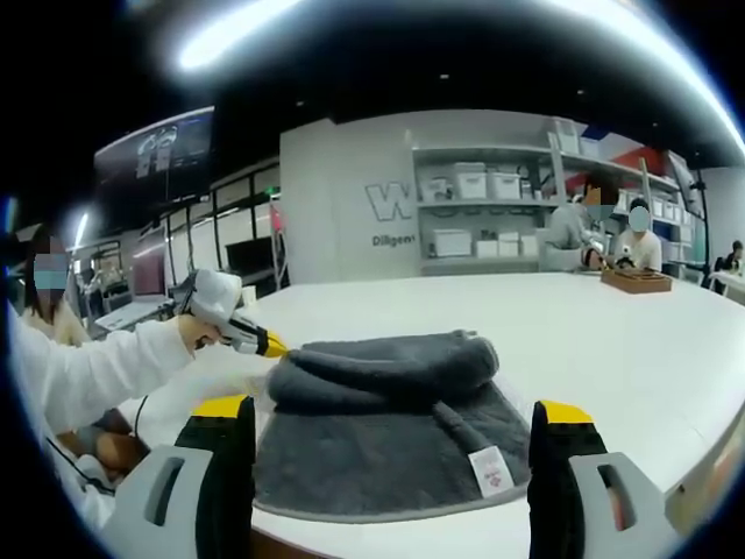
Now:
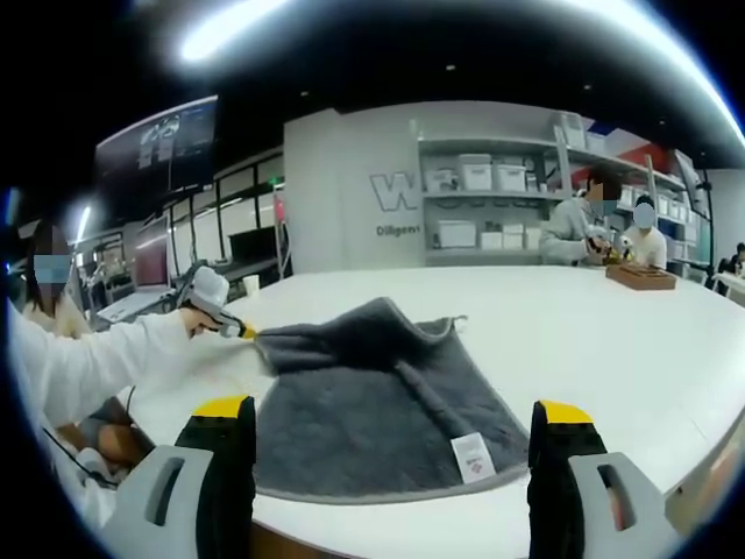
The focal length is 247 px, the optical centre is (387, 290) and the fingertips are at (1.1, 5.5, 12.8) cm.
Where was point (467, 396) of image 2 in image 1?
[481, 408]
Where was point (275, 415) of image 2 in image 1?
[284, 430]
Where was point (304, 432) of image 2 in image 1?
[316, 449]
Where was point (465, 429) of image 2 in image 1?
[481, 442]
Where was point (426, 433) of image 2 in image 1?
[442, 448]
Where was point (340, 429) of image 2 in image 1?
[353, 445]
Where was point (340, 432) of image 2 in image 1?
[353, 448]
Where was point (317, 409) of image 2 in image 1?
[328, 424]
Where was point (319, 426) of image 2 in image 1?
[331, 442]
